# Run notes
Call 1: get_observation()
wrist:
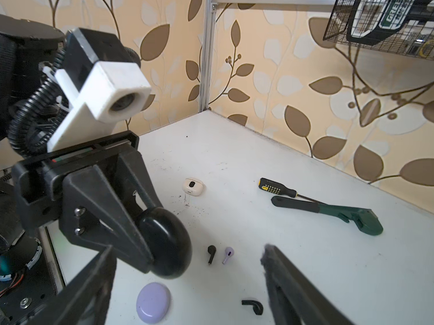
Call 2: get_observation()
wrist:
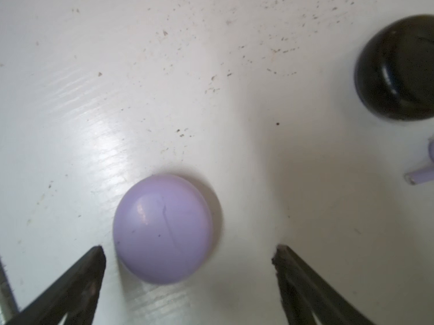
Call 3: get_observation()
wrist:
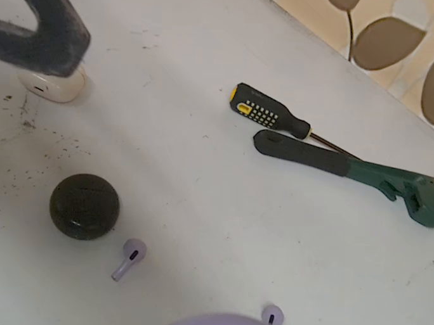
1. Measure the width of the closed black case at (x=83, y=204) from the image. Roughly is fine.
0.05 metres
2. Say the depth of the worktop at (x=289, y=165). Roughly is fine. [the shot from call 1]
0.61 metres
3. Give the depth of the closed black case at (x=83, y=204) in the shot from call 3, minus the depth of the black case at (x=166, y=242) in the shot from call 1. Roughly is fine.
0.18 metres
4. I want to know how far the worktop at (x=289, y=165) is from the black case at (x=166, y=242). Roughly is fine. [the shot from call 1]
0.59 metres
